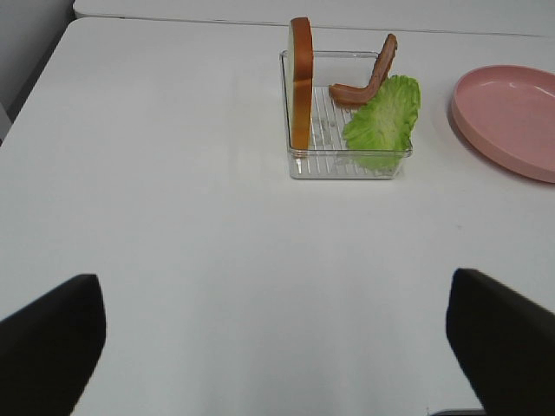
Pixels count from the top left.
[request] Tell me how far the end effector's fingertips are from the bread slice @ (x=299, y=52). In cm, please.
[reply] 34.8 cm.
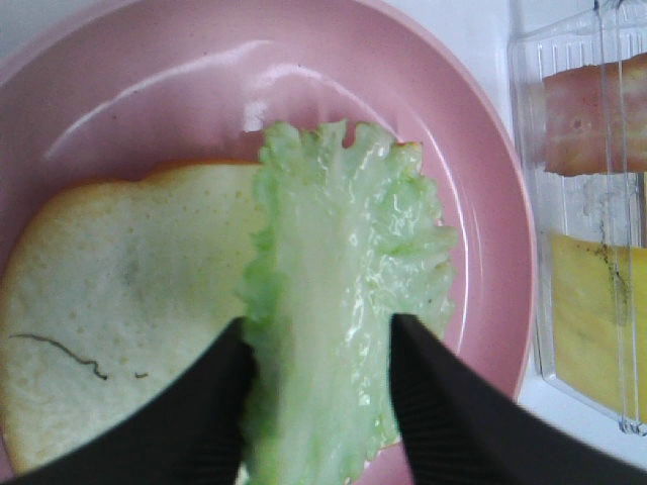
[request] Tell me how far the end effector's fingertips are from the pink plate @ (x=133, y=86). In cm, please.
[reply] 8.7 cm.
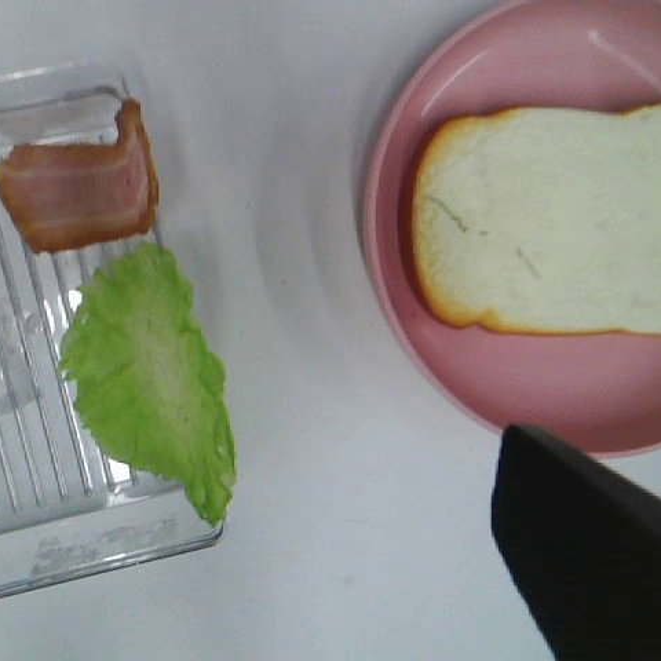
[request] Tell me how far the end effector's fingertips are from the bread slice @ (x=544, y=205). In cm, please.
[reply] 23.5 cm.
